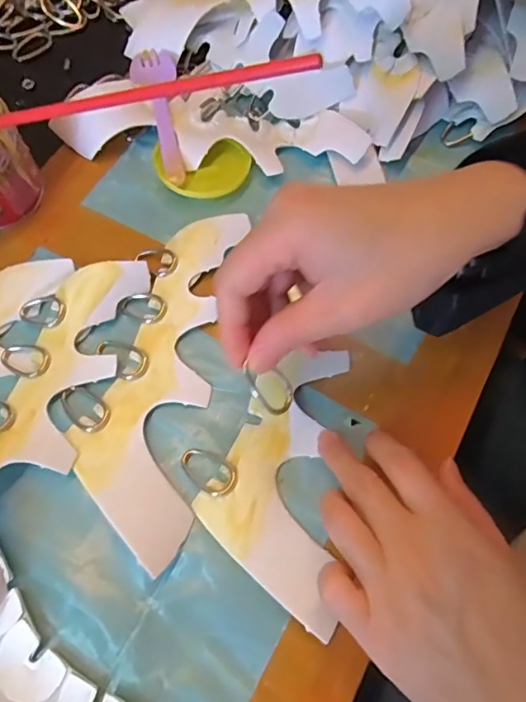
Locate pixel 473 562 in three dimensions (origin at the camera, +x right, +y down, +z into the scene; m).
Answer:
(0.090, 0.091, 0.220)

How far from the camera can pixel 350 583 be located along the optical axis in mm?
227

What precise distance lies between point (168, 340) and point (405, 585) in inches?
7.21

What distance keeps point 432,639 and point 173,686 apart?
0.424 ft

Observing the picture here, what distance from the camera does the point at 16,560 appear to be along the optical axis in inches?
10.51

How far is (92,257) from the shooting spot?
1.092ft

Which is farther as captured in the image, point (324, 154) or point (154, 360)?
point (324, 154)

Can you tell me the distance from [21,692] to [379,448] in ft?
0.69

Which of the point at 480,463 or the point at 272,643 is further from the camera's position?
the point at 480,463

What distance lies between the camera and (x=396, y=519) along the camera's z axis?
0.769 ft

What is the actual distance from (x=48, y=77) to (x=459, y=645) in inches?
17.63

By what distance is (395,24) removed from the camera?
1.066ft

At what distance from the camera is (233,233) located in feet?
1.09

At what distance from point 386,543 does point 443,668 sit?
0.05 meters

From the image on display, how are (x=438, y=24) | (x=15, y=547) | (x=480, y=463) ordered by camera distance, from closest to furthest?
(x=15, y=547) < (x=438, y=24) < (x=480, y=463)

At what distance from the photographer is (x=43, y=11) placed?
16.03 inches

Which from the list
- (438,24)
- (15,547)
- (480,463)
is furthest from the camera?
(480,463)

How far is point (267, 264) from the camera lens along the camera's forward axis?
0.21 meters

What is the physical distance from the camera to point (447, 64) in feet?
1.07

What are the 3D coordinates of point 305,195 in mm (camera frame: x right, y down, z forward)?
(17, -62, 205)

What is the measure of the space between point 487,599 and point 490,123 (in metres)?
0.31

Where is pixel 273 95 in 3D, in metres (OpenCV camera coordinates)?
(0.008, -0.187, 0.372)
